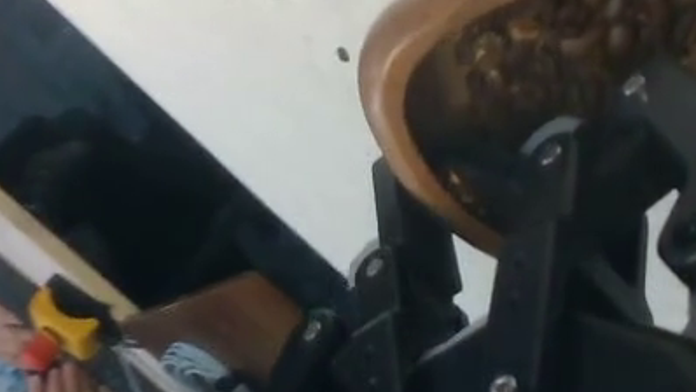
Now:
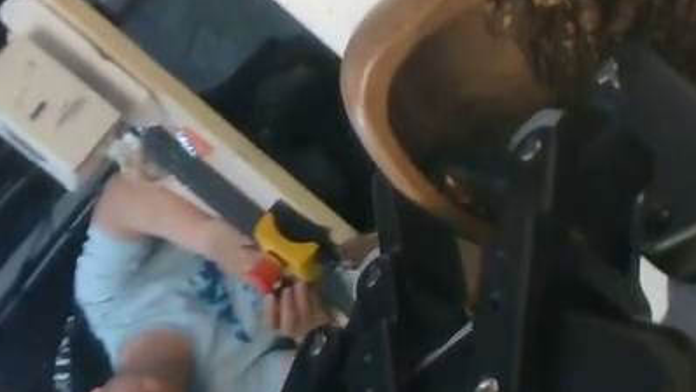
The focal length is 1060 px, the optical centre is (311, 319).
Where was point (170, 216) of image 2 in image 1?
out of view
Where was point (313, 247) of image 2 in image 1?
[94, 323]
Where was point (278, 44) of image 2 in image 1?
[46, 121]
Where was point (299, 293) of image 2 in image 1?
[68, 374]
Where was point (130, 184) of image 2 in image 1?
out of view
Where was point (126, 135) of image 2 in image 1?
out of view
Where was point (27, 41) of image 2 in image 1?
out of view
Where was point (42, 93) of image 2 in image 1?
out of view
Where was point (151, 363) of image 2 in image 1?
out of view
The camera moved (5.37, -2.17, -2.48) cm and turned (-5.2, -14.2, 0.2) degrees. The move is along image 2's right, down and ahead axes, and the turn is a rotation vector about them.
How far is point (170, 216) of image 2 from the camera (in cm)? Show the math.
Same point in image 1: out of view, so can't triangulate
Estimated depth ≈ 164.5 cm
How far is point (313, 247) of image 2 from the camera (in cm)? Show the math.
Same point in image 1: (94, 323)
Lens distortion: small
Corrected for the turn = (94, 323) rotated by (5.2, 14.2, -0.2) degrees = (359, 227)
Parallax in x = 359 − 313 = 46 px
Pixels from centre = 359 − 311 = 48 px
Depth = (focal length × move right − pixels from centre × move ahead) / parallax = (1060 × 5.37 − 48 × (-2.48)) / 46 = (5692.2 − (-119.04)) / 46 = 5811.24 / 46 = 126.3 cm
